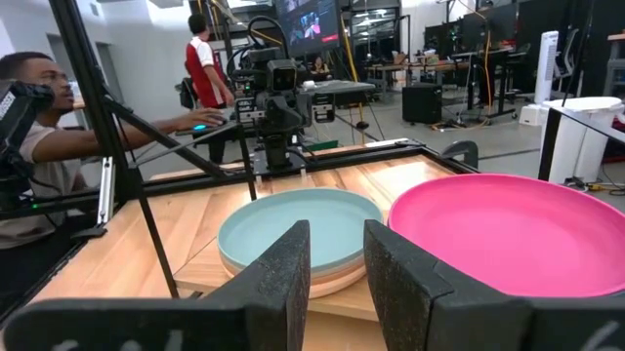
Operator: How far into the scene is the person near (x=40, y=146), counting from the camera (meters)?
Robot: 0.689
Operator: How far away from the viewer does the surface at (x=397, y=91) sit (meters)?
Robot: 4.889
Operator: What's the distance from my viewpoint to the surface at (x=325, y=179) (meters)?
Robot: 0.694
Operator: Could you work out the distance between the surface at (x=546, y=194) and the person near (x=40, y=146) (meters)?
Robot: 0.915
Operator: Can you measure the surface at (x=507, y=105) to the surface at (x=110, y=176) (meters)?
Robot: 4.743
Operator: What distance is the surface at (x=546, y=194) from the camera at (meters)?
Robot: 0.318
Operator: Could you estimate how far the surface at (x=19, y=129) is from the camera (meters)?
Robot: 0.634
